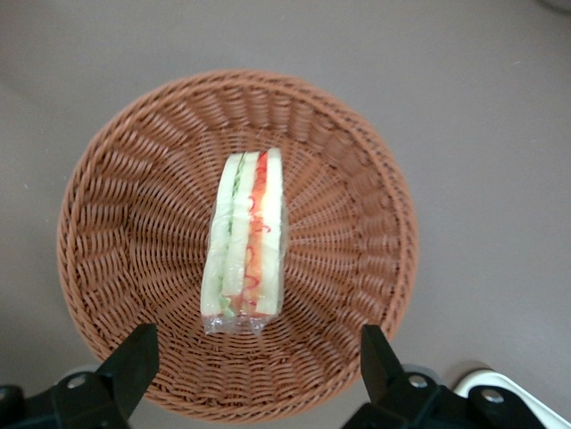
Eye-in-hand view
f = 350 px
- Would the fingertips stop short of the basket seen at (357, 178) with the gripper advancing 11 centimeters?
(A) No
(B) Yes
- (B) Yes
- What camera-frame translation would place the basket seen at (357, 178) exactly where the sandwich seen at (245, 241) is (left/right, up/down, forward/back)?
(A) 9 centimeters right, 5 centimeters up, 7 centimeters back
(B) 9 centimeters right, 5 centimeters down, 7 centimeters back
(C) 9 centimeters left, 5 centimeters up, 7 centimeters back
(D) 9 centimeters left, 5 centimeters down, 7 centimeters back
- (D) 9 centimeters left, 5 centimeters down, 7 centimeters back
